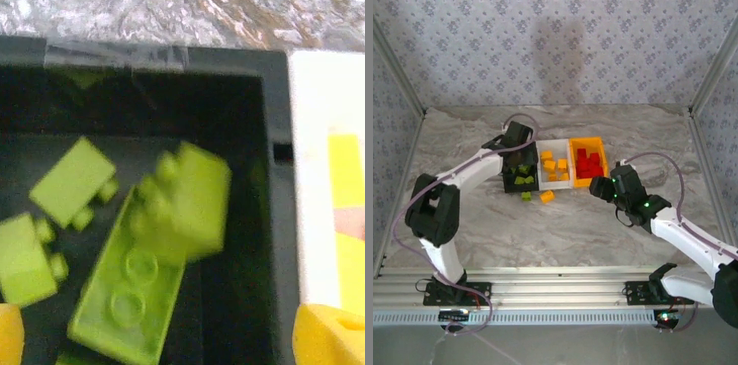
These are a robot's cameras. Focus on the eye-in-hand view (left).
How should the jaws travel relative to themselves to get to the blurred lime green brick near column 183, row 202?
right by 0.3 in; up by 0.2 in; forward by 2.0 in
